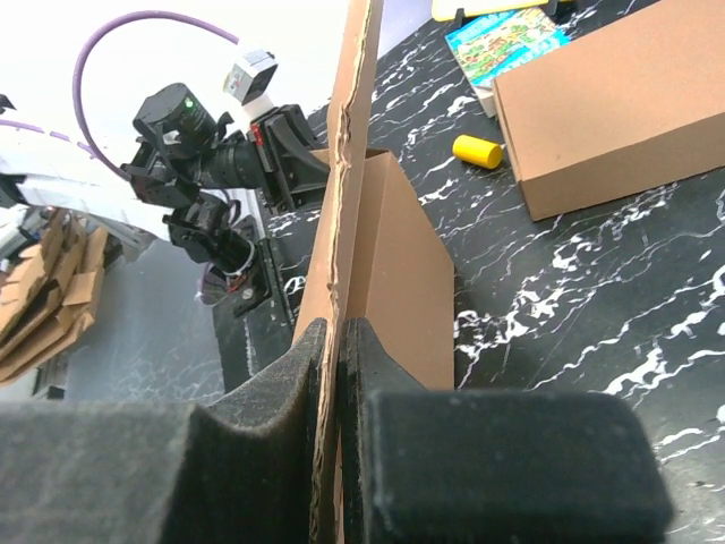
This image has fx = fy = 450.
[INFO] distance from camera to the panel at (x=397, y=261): 36.3 cm.
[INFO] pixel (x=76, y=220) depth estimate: 101.7 cm.
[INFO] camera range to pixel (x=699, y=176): 42.1 cm.
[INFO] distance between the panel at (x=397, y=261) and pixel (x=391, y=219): 3.4 cm.
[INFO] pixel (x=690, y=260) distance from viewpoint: 38.9 cm.
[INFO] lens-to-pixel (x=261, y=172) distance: 45.8 cm.
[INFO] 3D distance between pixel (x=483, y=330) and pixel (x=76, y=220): 98.0 cm.
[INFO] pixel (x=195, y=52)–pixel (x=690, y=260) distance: 79.0 cm.
